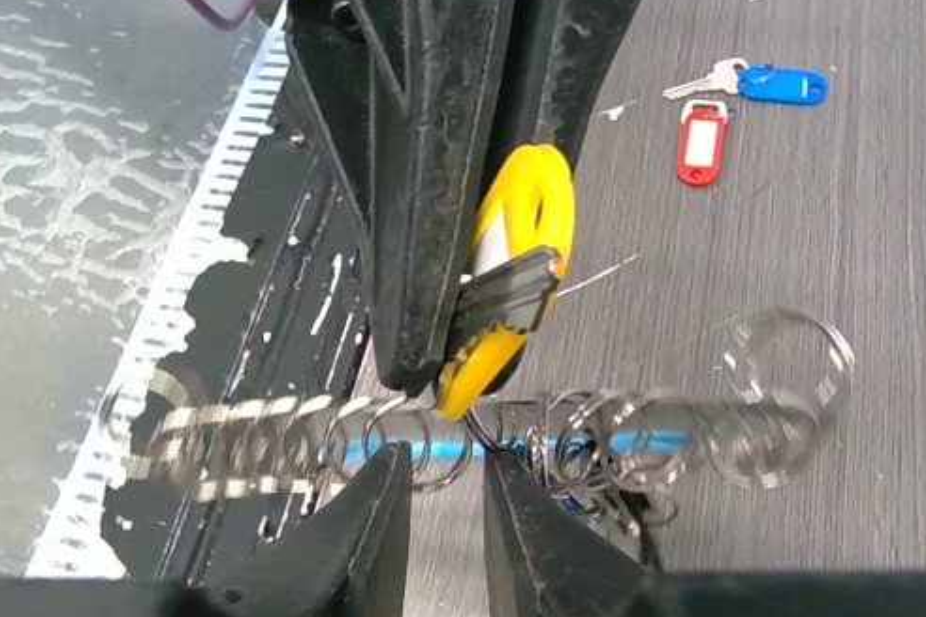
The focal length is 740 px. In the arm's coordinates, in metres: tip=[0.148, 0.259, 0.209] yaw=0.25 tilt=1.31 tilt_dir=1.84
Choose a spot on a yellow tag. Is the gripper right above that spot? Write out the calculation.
Yellow tag: pixel (527, 209)
Spot straight below the gripper: (445, 461)
Error right in the picture ≈ 0.015 m
Error up in the picture ≈ 0.006 m
Picture right, in the arm's axes = (cos(yaw), sin(yaw)) = (cos(0.25), sin(0.25)) = (0.969, 0.247)
Picture up, in the arm's axes = (-sin(yaw), cos(yaw)) = (-0.247, 0.969)
Move = error right × picture right + error up × picture up = 0.015 × (0.969, 0.247) + 0.006 × (-0.247, 0.969) = (0.013, 0.010) m
Goal = tip + move = (0.148, 0.259) + (0.013, 0.010) = (0.161, 0.269) m
Distance to move = √(0.013² + 0.010²) = 0.016 m
Lined up (within 0.02 m)? 0.016 < 0.02, so yes
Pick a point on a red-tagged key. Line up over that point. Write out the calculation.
Red-tagged key: pixel (702, 138)
Spot straight below the gripper: (445, 461)
Error right in the picture ≈ 0.126 m
Error up in the picture ≈ 0.241 m
Picture right, in the arm's axes = (cos(yaw), sin(yaw)) = (cos(0.25), sin(0.25)) = (0.969, 0.247)
Picture up, in the arm's axes = (-sin(yaw), cos(yaw)) = (-0.247, 0.969)
Move = error right × picture right + error up × picture up = 0.126 × (0.969, 0.247) + 0.241 × (-0.247, 0.969) = (0.063, 0.265) m
Goal = tip + move = (0.148, 0.259) + (0.063, 0.265) = (0.211, 0.524) m
Distance to move = √(0.063² + 0.265²) = 0.272 m
Already lined up (within 0.02 m)? 0.272 ≥ 0.02, so no
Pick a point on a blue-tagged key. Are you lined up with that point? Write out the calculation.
Blue-tagged key: pixel (761, 83)
Spot straight below the gripper: (445, 461)
Error right in the picture ≈ 0.164 m
Error up in the picture ≈ 0.278 m
Picture right, in the arm's axes = (cos(yaw), sin(yaw)) = (cos(0.25), sin(0.25)) = (0.969, 0.247)
Picture up, in the arm's axes = (-sin(yaw), cos(yaw)) = (-0.247, 0.969)
Move = error right × picture right + error up × picture up = 0.164 × (0.969, 0.247) + 0.278 × (-0.247, 0.969) = (0.090, 0.310) m
Goal = tip + move = (0.148, 0.259) + (0.090, 0.310) = (0.238, 0.569) m
Distance to move = √(0.090² + 0.310²) = 0.323 m
Lined up (within 0.02 m)? 0.323 ≥ 0.02, so no
